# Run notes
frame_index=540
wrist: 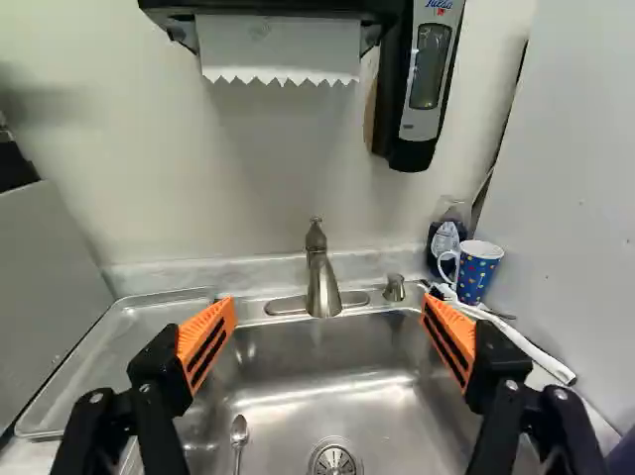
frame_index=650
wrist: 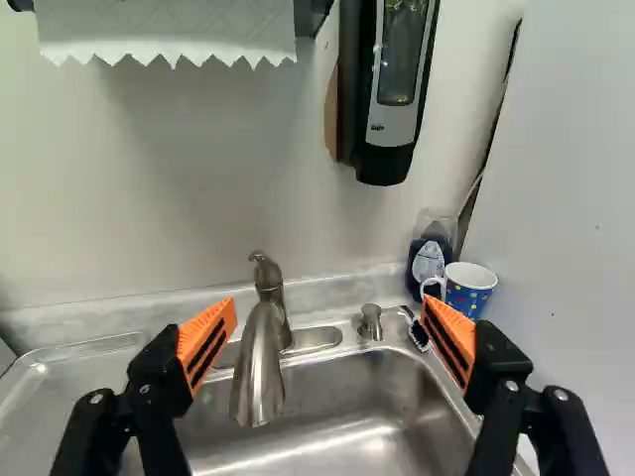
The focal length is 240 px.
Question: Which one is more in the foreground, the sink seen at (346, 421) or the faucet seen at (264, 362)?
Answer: The faucet

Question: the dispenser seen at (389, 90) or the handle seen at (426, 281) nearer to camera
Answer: The dispenser

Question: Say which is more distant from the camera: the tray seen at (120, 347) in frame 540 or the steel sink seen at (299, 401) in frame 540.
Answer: The steel sink

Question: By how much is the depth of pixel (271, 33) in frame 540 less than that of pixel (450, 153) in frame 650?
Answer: 0.197m

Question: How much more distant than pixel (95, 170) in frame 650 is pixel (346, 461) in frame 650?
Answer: Approximately 0.106m

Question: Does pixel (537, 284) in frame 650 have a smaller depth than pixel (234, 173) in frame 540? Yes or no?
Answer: Yes

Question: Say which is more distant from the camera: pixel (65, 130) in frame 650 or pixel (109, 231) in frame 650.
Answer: Pixel (109, 231) in frame 650

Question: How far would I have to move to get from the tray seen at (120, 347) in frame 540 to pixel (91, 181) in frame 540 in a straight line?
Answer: Approximately 0.349m

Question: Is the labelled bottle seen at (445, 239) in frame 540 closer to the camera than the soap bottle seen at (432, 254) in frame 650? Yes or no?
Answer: No

